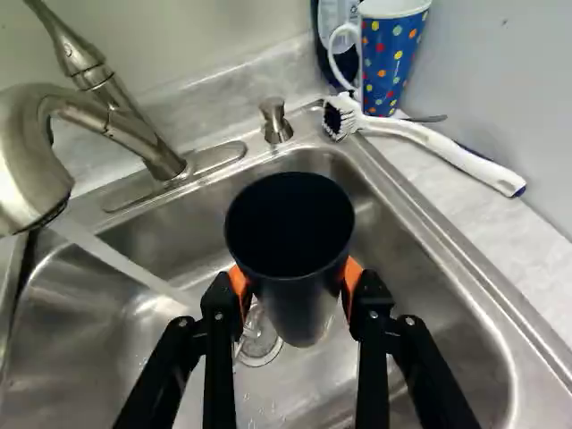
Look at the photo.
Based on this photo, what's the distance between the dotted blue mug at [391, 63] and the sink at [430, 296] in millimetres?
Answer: 313
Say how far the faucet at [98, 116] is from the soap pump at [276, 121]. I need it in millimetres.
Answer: 231
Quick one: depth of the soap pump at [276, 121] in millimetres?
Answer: 357
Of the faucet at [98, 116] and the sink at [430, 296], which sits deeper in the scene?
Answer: sink
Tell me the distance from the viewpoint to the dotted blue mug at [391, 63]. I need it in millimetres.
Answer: 287
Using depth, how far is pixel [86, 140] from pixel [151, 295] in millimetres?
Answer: 316
